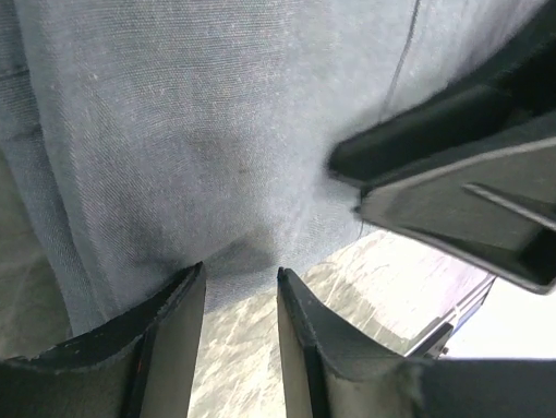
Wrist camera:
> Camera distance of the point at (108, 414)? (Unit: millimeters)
58 millimeters
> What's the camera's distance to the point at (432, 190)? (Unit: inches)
5.5 inches
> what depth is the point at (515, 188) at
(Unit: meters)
0.145 meters
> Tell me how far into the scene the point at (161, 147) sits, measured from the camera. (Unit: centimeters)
11.2 centimeters
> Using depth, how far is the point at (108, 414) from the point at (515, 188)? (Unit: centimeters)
13.9 centimeters
